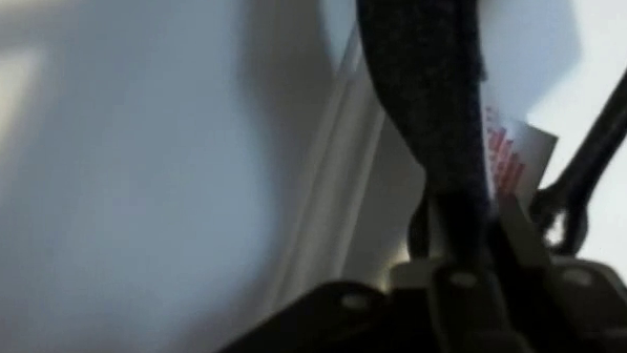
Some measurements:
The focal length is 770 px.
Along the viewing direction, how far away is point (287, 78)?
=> Approximately 23.8 cm.
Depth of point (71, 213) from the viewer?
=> Approximately 20.3 cm.
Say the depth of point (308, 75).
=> Approximately 24.1 cm.
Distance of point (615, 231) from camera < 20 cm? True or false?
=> False.
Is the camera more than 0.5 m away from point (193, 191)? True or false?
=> False.
